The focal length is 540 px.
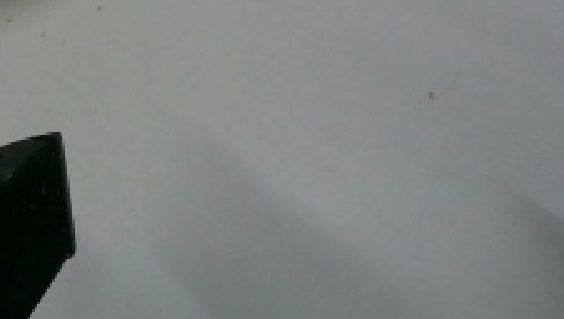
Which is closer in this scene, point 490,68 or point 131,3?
point 490,68

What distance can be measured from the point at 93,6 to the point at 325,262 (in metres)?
0.108

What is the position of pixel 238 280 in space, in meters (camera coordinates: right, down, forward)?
(-0.009, 0.025, 0.114)

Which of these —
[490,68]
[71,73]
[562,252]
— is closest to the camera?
[562,252]

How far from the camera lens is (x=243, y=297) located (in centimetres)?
11.2

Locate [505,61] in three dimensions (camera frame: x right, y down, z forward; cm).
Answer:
(5.4, -2.4, 13.0)

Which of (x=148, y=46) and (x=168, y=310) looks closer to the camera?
(x=168, y=310)

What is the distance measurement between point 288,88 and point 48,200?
0.068 meters

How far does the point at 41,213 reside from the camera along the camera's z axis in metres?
0.082

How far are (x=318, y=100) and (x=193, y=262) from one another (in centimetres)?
4.8

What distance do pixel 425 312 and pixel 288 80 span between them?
6.4 cm

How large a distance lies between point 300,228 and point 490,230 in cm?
3.8

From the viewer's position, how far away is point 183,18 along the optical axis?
0.154 meters

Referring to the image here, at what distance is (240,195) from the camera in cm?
12.3

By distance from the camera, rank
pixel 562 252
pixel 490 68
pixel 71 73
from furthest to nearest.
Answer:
pixel 71 73 → pixel 490 68 → pixel 562 252

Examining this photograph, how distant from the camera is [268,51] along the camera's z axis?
0.143 meters

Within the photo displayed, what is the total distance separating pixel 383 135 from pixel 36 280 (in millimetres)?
78

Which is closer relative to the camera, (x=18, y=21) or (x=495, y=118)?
(x=495, y=118)

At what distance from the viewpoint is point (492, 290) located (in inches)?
4.14

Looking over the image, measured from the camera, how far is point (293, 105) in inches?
5.24

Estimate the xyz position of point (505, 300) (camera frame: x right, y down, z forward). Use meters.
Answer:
(0.042, 0.026, 0.104)

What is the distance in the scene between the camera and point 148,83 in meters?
0.144

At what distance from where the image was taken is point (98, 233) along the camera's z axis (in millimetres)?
125
